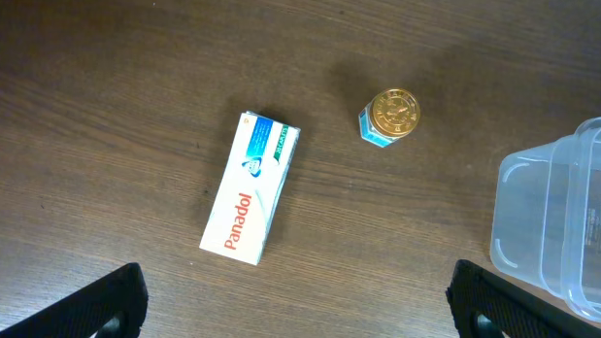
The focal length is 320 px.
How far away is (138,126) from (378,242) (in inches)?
9.80

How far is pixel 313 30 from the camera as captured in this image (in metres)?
0.31

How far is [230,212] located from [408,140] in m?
0.18

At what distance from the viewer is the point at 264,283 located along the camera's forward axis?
0.28 metres

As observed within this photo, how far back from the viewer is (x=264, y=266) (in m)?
0.29

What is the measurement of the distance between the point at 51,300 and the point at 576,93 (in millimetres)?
536

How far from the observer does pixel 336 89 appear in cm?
30.6

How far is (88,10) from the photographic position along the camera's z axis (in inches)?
12.03

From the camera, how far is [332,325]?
0.28 meters

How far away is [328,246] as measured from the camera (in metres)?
0.29

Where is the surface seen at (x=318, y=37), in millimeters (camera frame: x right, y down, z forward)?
(18, -130, 311)

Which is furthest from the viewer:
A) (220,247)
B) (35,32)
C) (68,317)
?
(35,32)

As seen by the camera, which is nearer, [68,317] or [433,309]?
[68,317]

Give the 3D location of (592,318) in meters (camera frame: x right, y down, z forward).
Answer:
(0.170, 0.087, 0.182)

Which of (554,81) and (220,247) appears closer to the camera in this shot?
(220,247)

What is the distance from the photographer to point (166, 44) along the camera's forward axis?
30.5cm

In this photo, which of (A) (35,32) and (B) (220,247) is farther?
(A) (35,32)

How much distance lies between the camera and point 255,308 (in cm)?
28.3

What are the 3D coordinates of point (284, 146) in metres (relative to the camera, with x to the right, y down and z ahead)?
(-0.013, -0.019, 0.270)

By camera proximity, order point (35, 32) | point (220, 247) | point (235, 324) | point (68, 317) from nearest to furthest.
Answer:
point (68, 317), point (220, 247), point (235, 324), point (35, 32)

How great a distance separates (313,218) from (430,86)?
173 millimetres

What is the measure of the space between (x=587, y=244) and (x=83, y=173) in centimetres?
48.0

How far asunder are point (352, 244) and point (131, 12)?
310 millimetres
